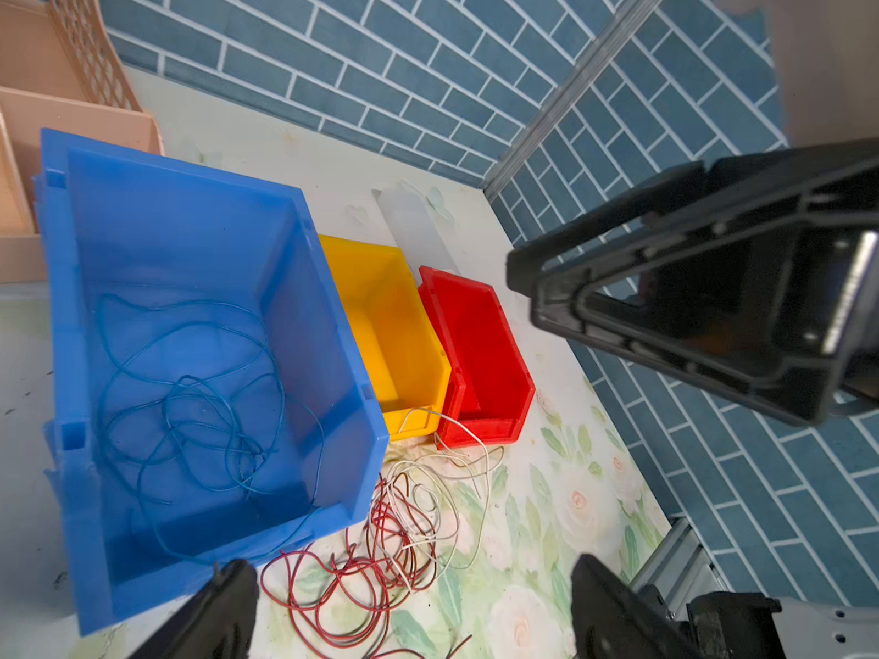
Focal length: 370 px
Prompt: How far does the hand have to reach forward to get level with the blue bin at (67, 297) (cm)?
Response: 10.1 cm

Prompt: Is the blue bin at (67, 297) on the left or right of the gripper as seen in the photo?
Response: Left

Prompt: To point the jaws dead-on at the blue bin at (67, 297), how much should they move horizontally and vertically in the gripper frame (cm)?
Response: 15.9 cm to the left and 3.3 cm up

